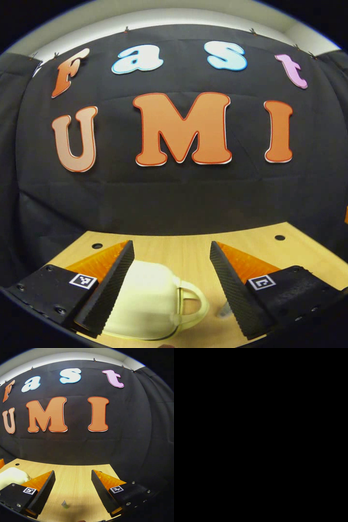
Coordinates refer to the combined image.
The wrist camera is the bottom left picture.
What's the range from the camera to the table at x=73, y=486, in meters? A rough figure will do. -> 0.43 m
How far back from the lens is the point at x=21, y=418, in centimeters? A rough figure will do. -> 51 cm
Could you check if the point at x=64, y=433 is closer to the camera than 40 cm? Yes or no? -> no
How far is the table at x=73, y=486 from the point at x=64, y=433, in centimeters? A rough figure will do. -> 46 cm
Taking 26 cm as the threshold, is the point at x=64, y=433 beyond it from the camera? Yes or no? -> yes
